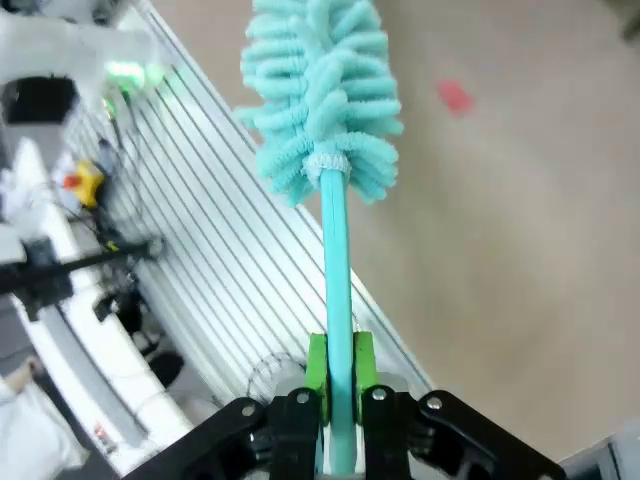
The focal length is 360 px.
Would the surface at (61, 456) be farther from the viewpoint than the surface at (600, 150)?
yes

Would the surface at (219, 111) be farther from the viewpoint than the surface at (356, 82)?
yes

Would the surface at (244, 279) be farther from the viewpoint than the surface at (495, 151)?
yes

Guess how far the surface at (552, 241) is from the lens.
29.5 cm

How far is the surface at (219, 111) located from the surface at (552, 241)?
53.3 cm

